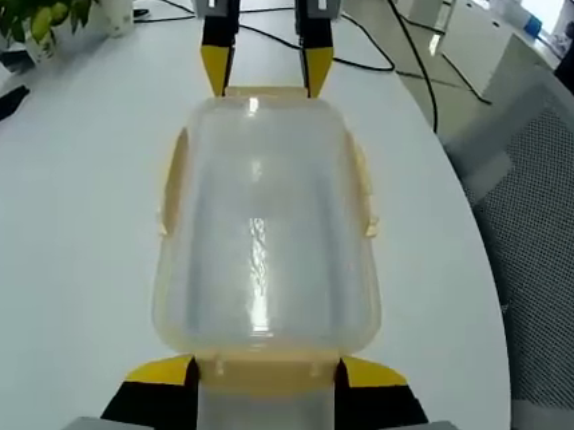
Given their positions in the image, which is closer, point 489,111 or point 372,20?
point 489,111

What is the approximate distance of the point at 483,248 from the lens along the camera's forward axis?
0.753 feet

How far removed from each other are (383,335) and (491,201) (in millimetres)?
216

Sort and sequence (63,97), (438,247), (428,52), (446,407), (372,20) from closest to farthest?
(446,407)
(438,247)
(63,97)
(428,52)
(372,20)

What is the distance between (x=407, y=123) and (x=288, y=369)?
302 millimetres

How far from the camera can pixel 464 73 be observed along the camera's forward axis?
6.674 ft

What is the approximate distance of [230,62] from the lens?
17.9 cm

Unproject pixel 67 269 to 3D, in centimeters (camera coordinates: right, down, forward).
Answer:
(-18.6, 4.5, 18.5)

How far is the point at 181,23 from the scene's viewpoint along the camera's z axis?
43.5 cm

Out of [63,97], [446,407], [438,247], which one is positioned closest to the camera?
[446,407]

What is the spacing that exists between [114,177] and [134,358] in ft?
0.55

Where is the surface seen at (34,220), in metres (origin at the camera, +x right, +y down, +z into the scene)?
(-0.257, 0.002, 0.204)

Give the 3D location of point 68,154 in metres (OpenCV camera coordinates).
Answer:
(-0.247, -0.073, 0.249)

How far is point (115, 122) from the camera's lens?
0.907ft

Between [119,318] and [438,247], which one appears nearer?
[119,318]

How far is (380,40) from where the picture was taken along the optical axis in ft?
7.23

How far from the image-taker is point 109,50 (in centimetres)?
38.5

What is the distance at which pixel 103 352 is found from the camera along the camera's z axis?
15.7 cm

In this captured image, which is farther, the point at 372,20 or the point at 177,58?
the point at 372,20

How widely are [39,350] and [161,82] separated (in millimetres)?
338

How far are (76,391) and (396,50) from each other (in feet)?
9.30

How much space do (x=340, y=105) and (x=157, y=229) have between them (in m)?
0.24

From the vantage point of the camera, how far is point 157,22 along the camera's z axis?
446mm
